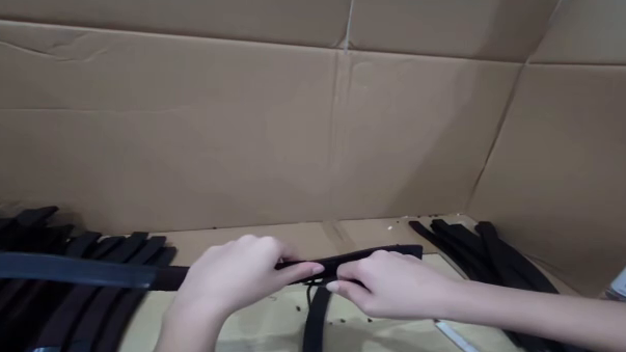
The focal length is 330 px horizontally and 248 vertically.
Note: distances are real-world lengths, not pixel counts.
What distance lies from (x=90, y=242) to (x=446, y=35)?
745mm

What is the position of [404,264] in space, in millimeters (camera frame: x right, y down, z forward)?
(77, 99, 255)

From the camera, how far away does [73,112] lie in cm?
57.4

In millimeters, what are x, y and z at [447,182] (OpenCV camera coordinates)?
(319, 23, 748)

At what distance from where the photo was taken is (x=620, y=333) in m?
0.168

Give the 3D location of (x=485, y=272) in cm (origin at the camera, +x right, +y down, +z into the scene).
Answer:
(30.2, 22.3, 51.7)

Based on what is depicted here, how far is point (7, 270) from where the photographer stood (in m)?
0.263

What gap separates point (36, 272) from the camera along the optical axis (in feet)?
0.870

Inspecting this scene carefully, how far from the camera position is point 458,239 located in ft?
2.041

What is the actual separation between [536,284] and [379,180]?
1.283ft

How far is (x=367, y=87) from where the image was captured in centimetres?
61.3

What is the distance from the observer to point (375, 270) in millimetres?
257

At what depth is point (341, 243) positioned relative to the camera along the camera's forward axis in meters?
0.647

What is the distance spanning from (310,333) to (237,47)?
22.80 inches

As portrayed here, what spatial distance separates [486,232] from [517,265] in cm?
12.5

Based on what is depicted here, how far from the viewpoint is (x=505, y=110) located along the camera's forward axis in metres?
0.674

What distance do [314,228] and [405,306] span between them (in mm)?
495

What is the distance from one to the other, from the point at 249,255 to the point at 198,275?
4.4 centimetres
